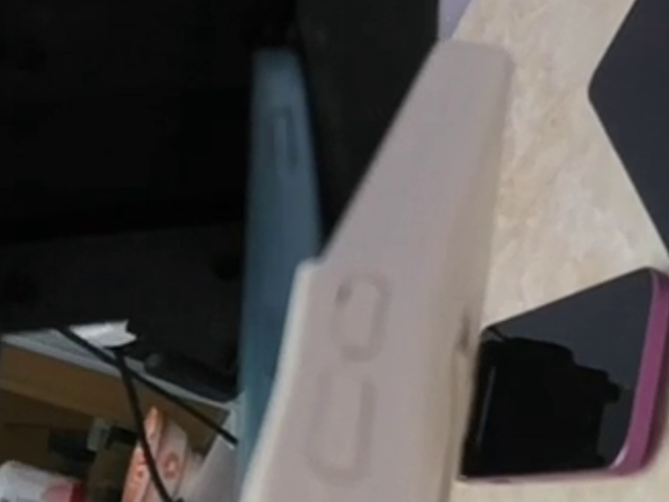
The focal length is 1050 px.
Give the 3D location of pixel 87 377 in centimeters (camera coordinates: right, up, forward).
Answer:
(-44.1, -22.7, 184.2)

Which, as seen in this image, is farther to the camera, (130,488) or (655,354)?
(130,488)

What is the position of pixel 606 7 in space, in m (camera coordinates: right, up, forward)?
(0.125, 0.112, 0.469)

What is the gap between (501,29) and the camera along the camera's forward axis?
60.1 cm

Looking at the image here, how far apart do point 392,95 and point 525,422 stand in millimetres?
281

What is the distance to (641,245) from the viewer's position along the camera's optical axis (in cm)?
37.6

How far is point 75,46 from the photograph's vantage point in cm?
15.7

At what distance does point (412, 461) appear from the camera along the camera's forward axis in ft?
0.24

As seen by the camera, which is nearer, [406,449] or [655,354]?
[406,449]

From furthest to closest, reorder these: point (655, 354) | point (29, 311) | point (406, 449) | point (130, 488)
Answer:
1. point (130, 488)
2. point (655, 354)
3. point (29, 311)
4. point (406, 449)

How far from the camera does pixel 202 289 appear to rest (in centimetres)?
18.5

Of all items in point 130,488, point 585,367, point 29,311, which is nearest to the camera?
point 29,311

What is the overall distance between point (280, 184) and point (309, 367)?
0.06 m

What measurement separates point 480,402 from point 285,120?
324mm

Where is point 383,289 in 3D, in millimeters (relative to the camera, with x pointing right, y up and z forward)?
(4, -3, 90)

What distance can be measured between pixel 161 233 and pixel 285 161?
0.162 feet

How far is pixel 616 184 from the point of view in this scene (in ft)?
1.34

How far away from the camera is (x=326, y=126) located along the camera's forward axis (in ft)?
0.45

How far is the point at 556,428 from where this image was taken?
1.228 ft

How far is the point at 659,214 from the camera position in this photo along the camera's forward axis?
1.143 ft

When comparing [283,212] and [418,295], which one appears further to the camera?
[283,212]

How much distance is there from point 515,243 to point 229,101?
335mm
